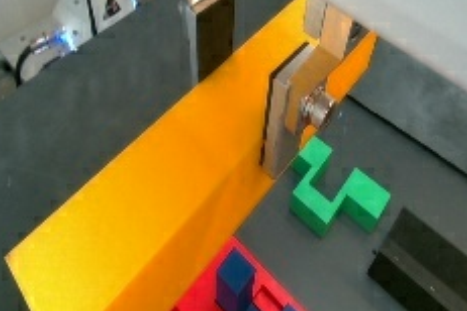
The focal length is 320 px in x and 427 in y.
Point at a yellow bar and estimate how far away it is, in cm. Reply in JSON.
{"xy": [96, 277], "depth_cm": 11.5}
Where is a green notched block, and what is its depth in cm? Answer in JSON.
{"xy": [360, 196], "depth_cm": 46.6}
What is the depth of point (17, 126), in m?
0.38
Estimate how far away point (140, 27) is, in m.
0.46
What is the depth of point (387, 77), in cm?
57.2
